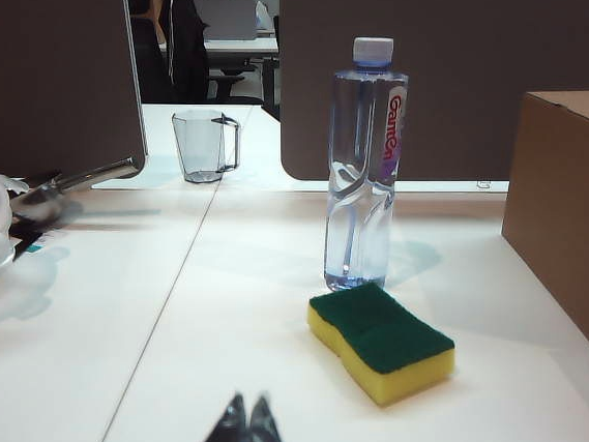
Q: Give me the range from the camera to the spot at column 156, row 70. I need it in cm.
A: 206.8cm
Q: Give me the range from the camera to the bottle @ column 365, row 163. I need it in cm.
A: 40.2cm
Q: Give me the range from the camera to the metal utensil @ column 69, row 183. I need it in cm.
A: 59.6cm
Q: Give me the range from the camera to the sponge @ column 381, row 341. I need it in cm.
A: 34.9cm
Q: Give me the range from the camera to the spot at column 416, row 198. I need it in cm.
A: 70.1cm
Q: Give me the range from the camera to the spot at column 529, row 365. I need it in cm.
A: 36.7cm
